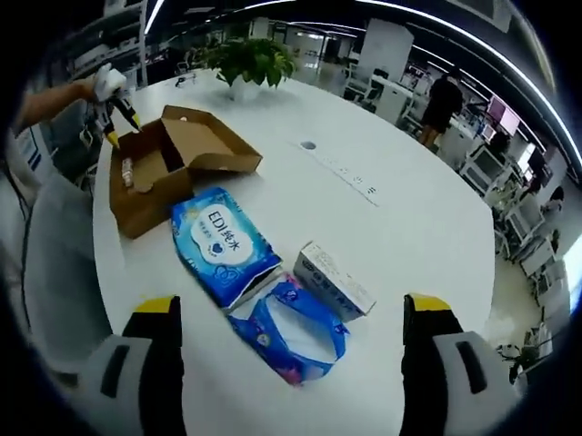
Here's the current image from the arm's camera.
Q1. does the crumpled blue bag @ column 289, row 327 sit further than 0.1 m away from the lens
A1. yes

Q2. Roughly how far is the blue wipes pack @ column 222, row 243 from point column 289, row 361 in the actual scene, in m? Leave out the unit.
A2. 0.180

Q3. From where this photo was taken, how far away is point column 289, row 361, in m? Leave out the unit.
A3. 0.161

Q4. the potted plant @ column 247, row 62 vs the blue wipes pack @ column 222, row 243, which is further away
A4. potted plant

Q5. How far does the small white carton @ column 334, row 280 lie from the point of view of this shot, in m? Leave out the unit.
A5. 0.217

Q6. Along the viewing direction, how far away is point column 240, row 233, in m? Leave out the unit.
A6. 0.273

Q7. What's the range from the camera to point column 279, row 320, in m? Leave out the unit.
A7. 0.187

